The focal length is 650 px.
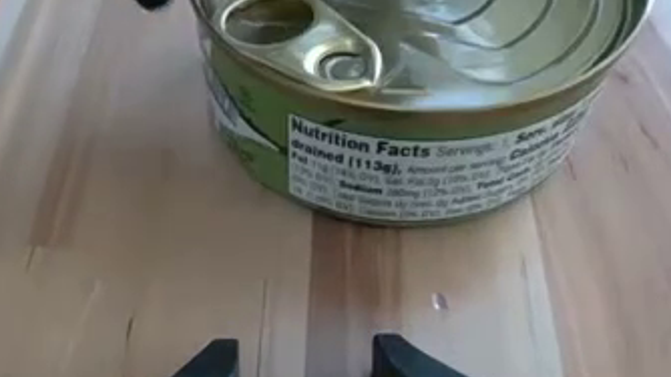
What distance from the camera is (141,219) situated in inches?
5.11

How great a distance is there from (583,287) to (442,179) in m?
0.03

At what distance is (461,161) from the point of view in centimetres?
11.5

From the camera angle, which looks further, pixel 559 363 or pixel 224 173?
pixel 224 173

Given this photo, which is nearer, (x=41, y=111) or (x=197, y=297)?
(x=197, y=297)

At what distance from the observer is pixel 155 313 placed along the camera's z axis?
0.383 ft

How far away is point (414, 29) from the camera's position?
12.2 cm

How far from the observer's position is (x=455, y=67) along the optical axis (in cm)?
11.5

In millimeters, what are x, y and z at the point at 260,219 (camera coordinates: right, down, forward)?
(-15, 6, 131)

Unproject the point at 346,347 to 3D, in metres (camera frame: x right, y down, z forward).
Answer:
(0.002, 0.028, 0.115)

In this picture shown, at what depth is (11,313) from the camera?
0.376ft

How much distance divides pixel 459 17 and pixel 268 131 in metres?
0.04

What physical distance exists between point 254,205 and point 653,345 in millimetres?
77

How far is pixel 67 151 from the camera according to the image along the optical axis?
0.14 metres

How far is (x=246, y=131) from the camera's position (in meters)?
0.13

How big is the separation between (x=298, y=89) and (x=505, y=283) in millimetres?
53

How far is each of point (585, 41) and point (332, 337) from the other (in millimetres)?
67

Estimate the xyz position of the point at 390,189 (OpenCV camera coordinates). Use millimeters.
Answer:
(10, 0, 120)

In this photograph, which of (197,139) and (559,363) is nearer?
(559,363)

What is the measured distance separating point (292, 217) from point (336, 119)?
0.03m

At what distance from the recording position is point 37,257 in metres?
0.12
